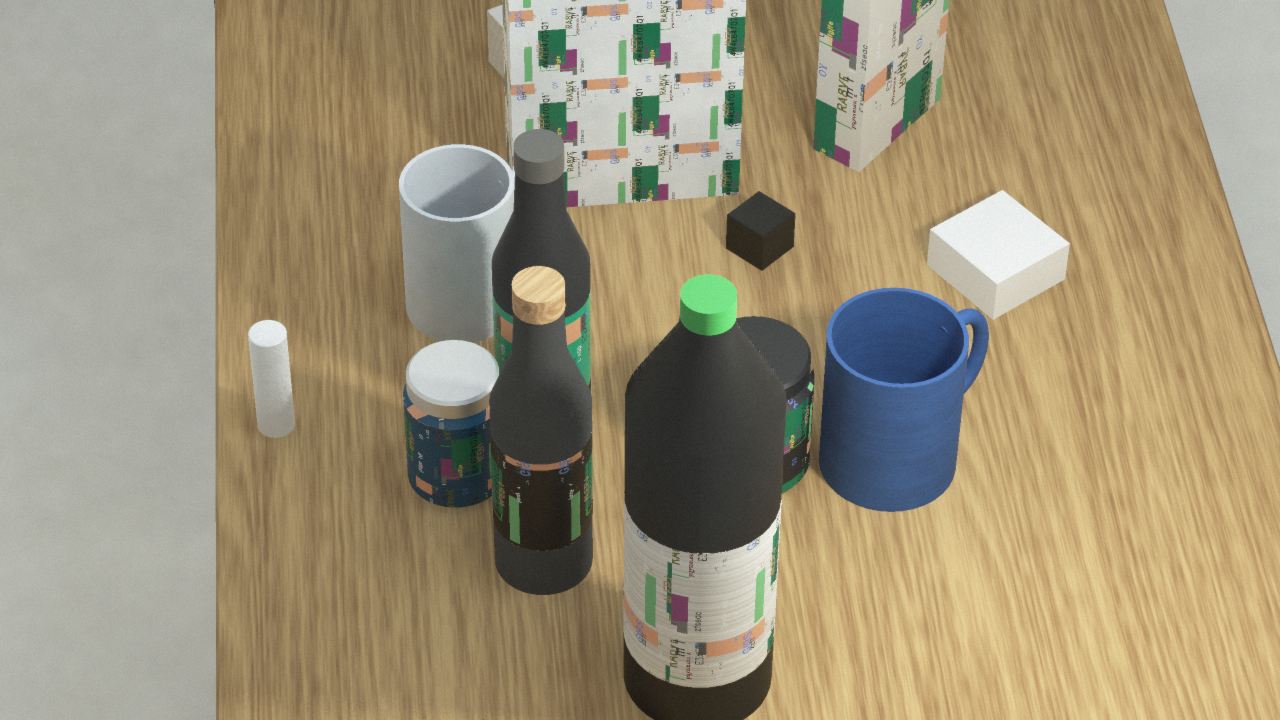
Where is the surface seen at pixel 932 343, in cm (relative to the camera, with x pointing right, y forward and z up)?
(18.1, 209.8, 1.0)

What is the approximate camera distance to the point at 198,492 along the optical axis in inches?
123.79

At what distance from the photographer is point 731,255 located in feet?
7.418

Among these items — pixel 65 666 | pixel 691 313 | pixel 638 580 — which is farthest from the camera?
pixel 65 666

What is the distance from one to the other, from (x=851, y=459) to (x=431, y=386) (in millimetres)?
262

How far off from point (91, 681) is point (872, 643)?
1.150 metres

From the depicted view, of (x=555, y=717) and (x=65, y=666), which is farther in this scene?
(x=65, y=666)

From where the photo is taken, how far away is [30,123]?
138.27 inches

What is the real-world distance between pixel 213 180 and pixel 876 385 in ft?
5.097

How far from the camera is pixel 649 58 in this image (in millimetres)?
2209

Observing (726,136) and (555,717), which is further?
(726,136)

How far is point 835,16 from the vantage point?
2.244m

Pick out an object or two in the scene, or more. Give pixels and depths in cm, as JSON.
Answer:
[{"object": "box", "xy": [997, 254], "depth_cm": 221.4}, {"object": "cylinder", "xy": [271, 378], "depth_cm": 210.0}]

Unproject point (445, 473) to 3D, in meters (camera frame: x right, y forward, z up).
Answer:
(-0.119, 2.068, -0.069)

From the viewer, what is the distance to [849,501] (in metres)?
2.103

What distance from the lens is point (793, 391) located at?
2.045 m

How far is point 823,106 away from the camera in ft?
7.559

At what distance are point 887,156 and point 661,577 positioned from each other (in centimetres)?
54.1
